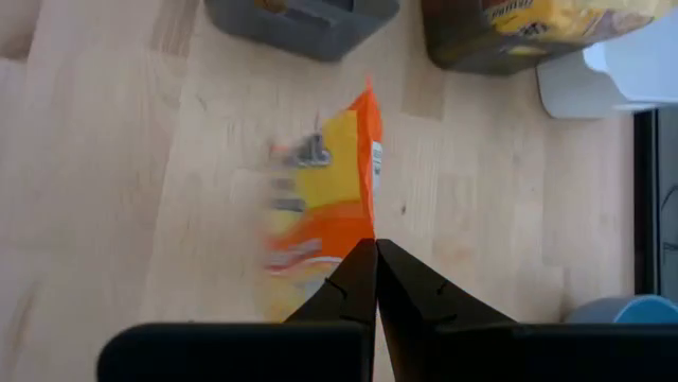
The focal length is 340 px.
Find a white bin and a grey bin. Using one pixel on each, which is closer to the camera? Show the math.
White bin: at (637, 64), depth ≈ 40.0 cm
Grey bin: at (316, 28), depth ≈ 25.1 cm
Compare the depths: 25.1 < 40.0
Closer to the camera: grey bin
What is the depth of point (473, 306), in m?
0.063
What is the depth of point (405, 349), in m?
0.073
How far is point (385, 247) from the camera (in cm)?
9.8
